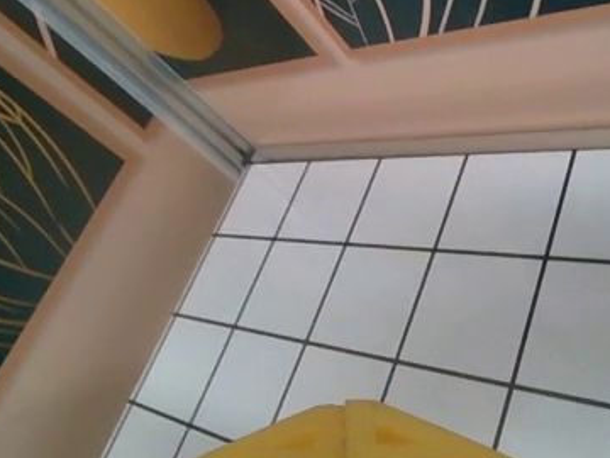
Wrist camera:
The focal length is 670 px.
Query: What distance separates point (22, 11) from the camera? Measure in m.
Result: 0.683 m
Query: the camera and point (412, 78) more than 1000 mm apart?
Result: no
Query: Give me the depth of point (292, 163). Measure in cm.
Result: 76.0 cm
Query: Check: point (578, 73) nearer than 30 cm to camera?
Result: no
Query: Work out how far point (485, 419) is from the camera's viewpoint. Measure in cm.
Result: 46.2 cm
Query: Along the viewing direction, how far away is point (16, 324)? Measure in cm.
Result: 69.6 cm
